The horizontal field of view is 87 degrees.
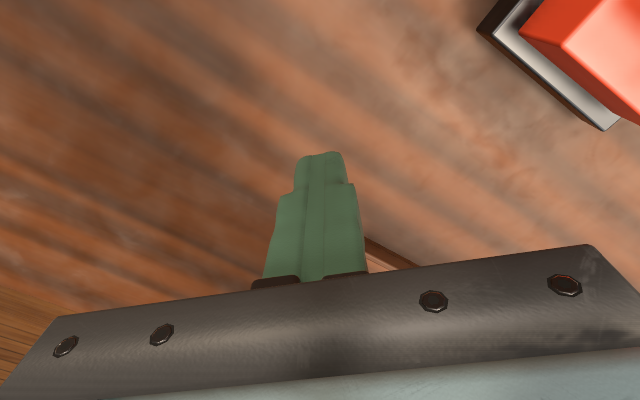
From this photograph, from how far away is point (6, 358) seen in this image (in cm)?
191.1

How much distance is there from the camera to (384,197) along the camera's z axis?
29.0 centimetres

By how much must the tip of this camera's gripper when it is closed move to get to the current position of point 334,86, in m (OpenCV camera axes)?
(0.009, -0.068, 0.087)

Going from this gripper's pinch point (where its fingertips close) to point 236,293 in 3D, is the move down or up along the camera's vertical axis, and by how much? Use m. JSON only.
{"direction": "down", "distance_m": 0.031}

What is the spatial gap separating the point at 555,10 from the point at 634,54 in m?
0.042

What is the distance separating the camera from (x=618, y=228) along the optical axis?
30.3 cm

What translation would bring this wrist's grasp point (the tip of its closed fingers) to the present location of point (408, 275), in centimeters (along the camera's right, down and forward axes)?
(1.5, 2.6, -8.9)

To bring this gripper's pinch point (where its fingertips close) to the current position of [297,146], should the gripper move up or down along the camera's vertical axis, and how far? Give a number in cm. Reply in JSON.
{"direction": "up", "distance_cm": 3.0}

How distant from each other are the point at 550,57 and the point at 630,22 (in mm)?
41

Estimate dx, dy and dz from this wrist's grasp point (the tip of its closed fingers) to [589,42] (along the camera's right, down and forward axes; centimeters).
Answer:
(12.3, -6.0, 0.4)

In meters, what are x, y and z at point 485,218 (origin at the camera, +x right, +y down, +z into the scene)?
(0.146, 0.016, 0.300)

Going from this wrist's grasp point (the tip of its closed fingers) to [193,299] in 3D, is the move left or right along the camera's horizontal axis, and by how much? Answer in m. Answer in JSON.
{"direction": "left", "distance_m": 0.028}

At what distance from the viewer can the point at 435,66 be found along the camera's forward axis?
9.08 inches

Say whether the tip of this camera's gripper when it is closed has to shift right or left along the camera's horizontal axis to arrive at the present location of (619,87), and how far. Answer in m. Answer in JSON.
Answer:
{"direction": "right", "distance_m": 0.146}

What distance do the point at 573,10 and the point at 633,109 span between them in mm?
61

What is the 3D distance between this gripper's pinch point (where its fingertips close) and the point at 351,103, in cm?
11.2

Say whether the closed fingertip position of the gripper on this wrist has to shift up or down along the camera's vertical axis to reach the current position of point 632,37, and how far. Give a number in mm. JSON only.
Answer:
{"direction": "up", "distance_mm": 62}

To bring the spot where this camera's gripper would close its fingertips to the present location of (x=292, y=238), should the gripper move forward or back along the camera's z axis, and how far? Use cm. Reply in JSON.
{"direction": "back", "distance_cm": 5.2}

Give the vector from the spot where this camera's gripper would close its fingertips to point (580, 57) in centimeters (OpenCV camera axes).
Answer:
(12.1, -5.5, 0.8)

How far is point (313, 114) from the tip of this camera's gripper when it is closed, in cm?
11.1
